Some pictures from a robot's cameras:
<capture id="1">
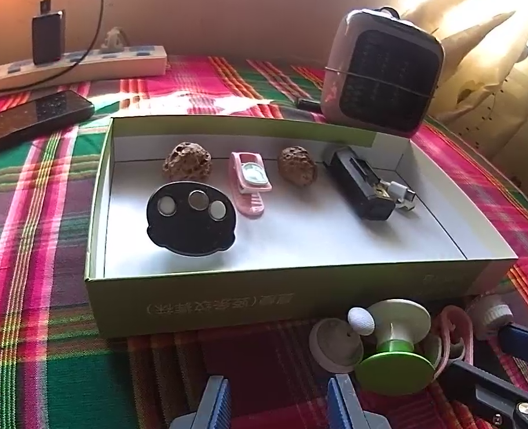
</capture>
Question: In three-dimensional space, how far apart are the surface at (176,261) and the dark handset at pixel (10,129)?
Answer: Looks like 205 millimeters.

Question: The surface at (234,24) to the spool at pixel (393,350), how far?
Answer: approx 556 millimeters

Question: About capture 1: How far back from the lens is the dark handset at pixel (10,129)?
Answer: Looks like 238 millimeters.

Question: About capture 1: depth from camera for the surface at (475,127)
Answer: Estimated at 698 millimeters.

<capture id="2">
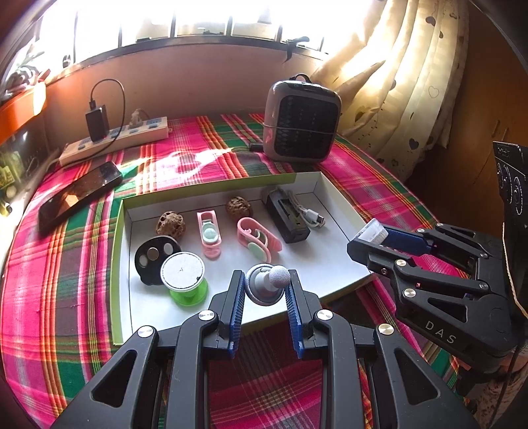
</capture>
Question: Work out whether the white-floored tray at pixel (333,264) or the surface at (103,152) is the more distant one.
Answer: The surface at (103,152) is further.

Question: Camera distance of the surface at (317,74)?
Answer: 420 millimeters or so.

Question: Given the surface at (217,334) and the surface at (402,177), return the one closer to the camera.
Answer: The nearer one is the surface at (217,334).

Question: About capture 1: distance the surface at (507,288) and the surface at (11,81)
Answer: approx 541 millimeters

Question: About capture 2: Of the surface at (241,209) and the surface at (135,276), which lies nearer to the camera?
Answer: Looks like the surface at (135,276).

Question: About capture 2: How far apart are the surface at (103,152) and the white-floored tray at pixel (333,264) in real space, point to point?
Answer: Approximately 432 millimeters.

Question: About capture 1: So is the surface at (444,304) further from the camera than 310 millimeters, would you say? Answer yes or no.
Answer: no

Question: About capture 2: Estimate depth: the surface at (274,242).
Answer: Its depth is about 191 millimeters.

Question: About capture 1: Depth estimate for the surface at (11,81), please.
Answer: Looks like 329 millimeters.

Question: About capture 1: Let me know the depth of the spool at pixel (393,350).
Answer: 129 millimeters.

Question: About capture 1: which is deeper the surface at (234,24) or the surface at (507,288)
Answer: Farther: the surface at (234,24)

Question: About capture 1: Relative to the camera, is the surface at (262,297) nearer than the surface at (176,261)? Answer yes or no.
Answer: yes

